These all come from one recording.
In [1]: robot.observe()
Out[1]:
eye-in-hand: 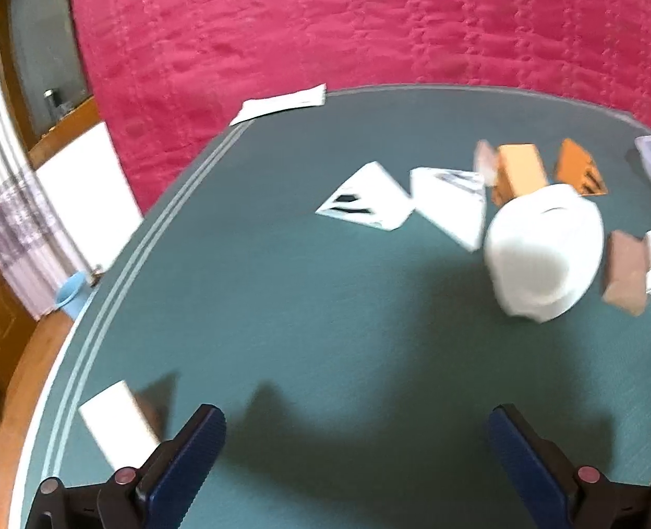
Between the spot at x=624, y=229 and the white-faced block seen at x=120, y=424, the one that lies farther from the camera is the spot at x=624, y=229.
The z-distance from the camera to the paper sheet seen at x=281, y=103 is 0.48m.
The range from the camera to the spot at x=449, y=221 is 0.18m.
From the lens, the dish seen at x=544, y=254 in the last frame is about 0.11m away.
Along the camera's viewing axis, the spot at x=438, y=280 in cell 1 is 0.16m out.
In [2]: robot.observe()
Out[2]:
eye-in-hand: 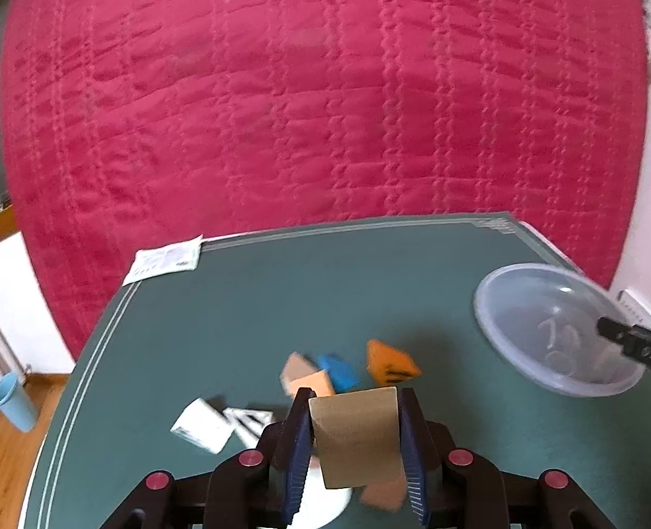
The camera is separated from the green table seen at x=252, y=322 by 0.37m.
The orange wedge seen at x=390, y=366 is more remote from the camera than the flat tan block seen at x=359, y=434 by 0.16m.
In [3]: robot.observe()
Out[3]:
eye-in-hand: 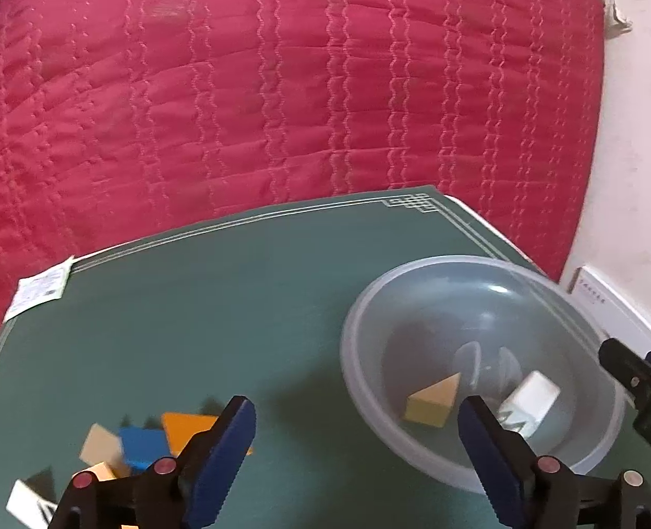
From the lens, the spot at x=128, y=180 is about 0.43m away.
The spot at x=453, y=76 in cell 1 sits 0.48m from the camera.
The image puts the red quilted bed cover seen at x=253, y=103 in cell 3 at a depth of 0.43m.
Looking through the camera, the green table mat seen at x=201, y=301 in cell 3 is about 0.31m away.
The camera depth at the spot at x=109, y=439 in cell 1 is 0.10m.
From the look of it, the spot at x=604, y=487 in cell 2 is 0.14m from the camera.
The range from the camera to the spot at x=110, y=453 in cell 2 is 0.22m.
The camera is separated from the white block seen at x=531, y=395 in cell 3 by 0.16m.
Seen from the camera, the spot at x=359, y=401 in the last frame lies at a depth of 0.17m.
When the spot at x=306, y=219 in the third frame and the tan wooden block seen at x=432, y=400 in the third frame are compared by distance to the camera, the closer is the tan wooden block seen at x=432, y=400 in the third frame.
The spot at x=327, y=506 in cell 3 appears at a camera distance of 0.15m.
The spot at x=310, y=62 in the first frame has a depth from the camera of 0.50m.
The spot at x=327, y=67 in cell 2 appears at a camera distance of 0.49m.
